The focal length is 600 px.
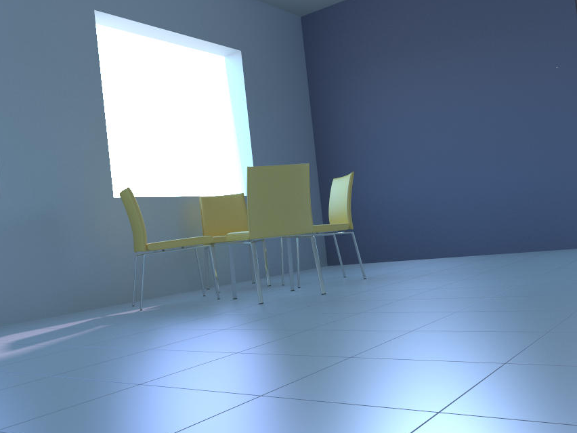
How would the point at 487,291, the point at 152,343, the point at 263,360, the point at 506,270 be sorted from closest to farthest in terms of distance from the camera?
the point at 263,360 → the point at 152,343 → the point at 487,291 → the point at 506,270

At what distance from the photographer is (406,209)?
17.8ft

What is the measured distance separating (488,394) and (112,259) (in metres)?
3.28

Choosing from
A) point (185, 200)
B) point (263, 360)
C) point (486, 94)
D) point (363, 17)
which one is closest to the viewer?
point (263, 360)

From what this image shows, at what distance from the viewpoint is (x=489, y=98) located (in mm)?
4936

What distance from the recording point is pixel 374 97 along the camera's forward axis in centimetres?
558

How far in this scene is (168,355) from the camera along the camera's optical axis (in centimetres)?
183

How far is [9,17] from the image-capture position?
359cm

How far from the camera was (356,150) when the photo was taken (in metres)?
5.71

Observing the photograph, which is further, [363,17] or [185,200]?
[363,17]

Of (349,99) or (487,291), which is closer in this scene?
(487,291)

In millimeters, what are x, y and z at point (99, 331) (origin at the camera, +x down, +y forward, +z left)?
(502, 2613, 824)

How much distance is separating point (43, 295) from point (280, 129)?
9.01ft

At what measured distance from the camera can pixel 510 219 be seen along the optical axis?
16.0 ft

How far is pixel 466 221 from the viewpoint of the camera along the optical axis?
508 cm

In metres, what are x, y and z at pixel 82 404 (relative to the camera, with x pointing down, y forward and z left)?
(0.41, 1.32, 0.45)

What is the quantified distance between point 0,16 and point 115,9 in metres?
0.87

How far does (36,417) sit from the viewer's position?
1254 millimetres

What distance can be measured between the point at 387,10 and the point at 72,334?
4.14 meters

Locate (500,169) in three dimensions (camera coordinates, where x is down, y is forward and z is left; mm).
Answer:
(-387, 4900, -1730)

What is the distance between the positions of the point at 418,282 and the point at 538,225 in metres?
1.98

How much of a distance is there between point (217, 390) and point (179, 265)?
3.18m

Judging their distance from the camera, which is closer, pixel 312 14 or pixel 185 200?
pixel 185 200
